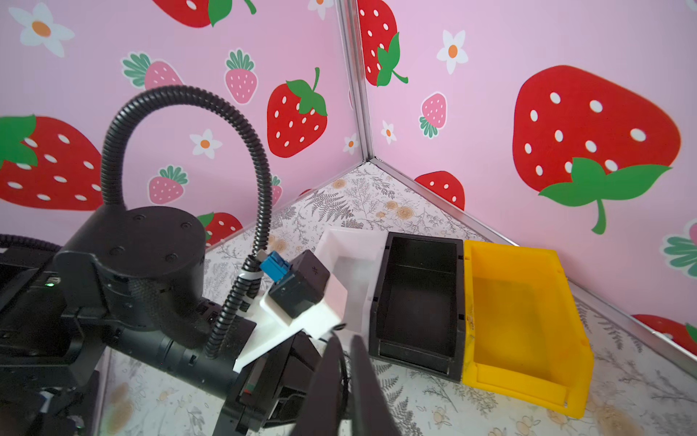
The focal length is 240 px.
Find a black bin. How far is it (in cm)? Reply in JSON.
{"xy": [417, 309], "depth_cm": 40.6}
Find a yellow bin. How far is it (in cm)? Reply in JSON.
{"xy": [528, 355], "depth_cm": 33.3}
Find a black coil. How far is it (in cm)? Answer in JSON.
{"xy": [124, 120], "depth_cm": 12.7}
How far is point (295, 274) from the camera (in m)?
0.155
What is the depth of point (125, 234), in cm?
15.0
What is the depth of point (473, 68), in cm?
40.2
